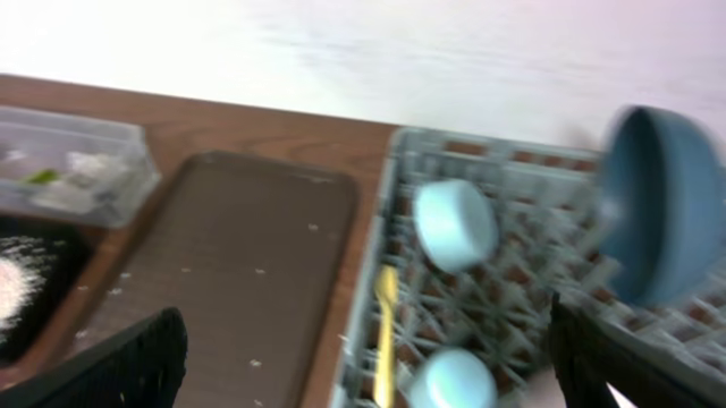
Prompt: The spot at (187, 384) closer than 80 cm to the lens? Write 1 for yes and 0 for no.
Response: 1

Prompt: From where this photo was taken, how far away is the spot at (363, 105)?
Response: About 64.9 cm from the camera.

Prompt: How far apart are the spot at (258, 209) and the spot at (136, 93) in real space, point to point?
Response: Somewhere around 41.4 cm.

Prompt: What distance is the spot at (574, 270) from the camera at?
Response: Roughly 48.0 cm.

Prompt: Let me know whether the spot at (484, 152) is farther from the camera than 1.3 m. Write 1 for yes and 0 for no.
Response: 0

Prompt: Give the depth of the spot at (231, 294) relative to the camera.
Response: Around 48.1 cm.

